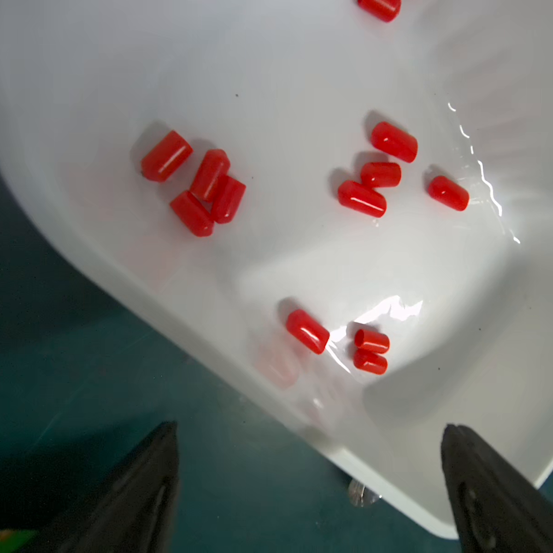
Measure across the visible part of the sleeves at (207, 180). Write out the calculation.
True span ≈ 2.0 cm
Endpoints: (199, 199), (222, 151)
Span in pixels = √((222 - 199)² + (199 - 151)²) = 53 px
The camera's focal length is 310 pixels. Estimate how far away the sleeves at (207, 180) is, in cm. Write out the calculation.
Depth = focal length × true span / span in pixels = 310 × 2.0 / 53 = 11.7 cm
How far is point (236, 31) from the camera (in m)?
0.121
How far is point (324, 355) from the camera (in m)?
0.163
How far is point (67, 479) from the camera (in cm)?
13.1
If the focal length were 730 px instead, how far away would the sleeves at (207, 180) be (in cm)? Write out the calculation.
Depth = focal length × true span / span in pixels = 730 × 2.0 / 53 = 27.5 cm
